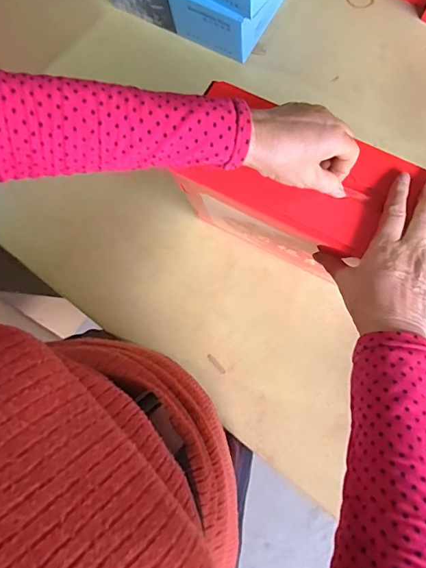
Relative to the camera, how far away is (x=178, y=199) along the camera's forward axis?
0.68 m

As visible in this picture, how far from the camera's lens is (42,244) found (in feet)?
2.27

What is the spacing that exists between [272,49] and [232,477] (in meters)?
0.68

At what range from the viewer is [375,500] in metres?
0.30

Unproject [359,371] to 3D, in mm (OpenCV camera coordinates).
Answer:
(124, 68, 345)

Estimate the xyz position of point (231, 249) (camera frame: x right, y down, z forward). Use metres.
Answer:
(0.033, -0.063, 0.659)

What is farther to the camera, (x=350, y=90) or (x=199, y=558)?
(x=350, y=90)

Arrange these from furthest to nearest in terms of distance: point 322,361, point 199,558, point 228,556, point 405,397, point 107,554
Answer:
1. point 322,361
2. point 228,556
3. point 405,397
4. point 199,558
5. point 107,554

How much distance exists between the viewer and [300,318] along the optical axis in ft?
2.13

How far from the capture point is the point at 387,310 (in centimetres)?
34.2

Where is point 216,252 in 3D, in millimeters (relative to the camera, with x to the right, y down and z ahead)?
(10, -59, 663)

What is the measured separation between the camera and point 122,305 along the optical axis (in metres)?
0.68

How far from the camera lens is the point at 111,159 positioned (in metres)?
0.30

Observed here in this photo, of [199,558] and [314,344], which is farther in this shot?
[314,344]

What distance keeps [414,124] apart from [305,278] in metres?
0.34

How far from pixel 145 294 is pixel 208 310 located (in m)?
0.10

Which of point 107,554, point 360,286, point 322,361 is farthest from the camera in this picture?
point 322,361

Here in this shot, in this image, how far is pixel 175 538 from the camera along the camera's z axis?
10.66 inches

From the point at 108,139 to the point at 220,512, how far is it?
0.34 metres

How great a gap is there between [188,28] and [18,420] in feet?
2.22

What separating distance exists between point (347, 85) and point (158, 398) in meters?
0.61

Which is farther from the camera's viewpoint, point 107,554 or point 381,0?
point 381,0

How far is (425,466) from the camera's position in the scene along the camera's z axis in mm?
301
